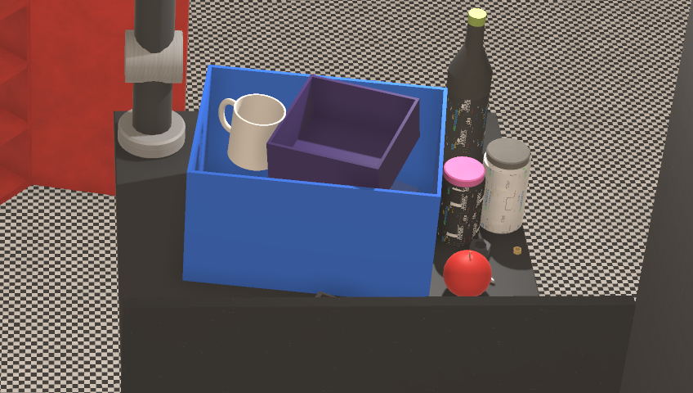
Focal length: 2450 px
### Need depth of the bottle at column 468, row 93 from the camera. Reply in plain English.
In camera coordinates, the bottle at column 468, row 93 has a depth of 13.7 ft.

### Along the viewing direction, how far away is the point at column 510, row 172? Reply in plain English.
The estimated depth of the point at column 510, row 172 from the camera is 13.3 ft.

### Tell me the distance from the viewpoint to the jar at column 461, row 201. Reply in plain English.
In this image, the depth of the jar at column 461, row 201 is roughly 13.2 ft.

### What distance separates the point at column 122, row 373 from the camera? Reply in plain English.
The distance from the camera to the point at column 122, row 373 is 11.1 ft.

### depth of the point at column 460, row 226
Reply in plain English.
Measured from the camera, the point at column 460, row 226 is 13.3 ft away.

